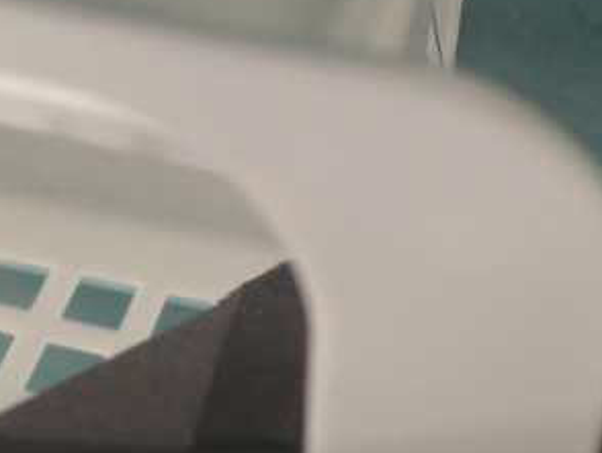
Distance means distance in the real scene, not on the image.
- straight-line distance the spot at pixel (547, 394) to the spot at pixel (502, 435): 0.004m
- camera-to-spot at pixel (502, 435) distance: 0.083m
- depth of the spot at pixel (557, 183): 0.075m
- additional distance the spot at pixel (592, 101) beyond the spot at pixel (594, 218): 0.122m
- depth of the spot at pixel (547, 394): 0.082m
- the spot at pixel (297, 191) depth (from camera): 0.077m
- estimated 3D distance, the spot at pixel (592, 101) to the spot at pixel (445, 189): 0.128m
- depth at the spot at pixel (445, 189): 0.076m
